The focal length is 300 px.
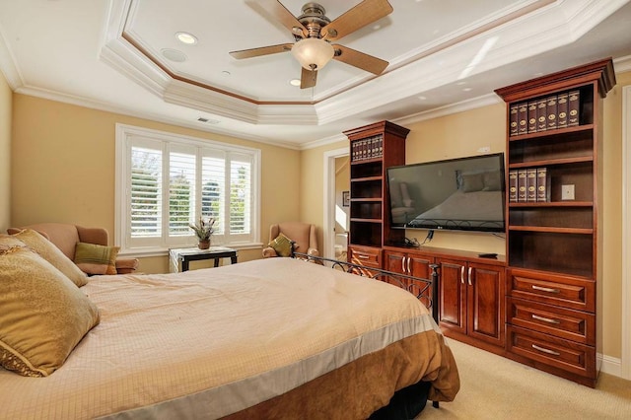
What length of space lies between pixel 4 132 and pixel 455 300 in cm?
485

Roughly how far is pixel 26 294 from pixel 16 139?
3.28m

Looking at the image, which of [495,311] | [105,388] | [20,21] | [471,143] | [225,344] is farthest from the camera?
[471,143]

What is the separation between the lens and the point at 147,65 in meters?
3.11

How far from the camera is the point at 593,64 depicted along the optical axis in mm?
2289

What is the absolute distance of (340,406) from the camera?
4.35 feet

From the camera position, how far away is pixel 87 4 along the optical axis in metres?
2.03

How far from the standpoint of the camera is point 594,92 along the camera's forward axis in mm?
2352

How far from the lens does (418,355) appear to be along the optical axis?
166cm

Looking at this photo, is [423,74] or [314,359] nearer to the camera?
[314,359]

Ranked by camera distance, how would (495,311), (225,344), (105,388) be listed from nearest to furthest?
(105,388), (225,344), (495,311)

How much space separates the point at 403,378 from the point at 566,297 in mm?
1789

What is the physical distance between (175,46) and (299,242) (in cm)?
334

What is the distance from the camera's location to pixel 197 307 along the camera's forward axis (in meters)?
1.65

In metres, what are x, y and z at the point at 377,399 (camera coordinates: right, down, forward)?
(0.30, 0.92, 1.44)

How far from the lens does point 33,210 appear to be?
334cm

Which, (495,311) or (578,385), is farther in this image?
(495,311)

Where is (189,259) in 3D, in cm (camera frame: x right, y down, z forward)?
(-163, 64, 384)

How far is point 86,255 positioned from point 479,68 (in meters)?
4.36

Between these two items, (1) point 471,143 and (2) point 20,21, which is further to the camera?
(1) point 471,143

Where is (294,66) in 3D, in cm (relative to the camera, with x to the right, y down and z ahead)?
(-23, -156, 323)

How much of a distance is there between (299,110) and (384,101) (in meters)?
1.34

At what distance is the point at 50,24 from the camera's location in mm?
2203
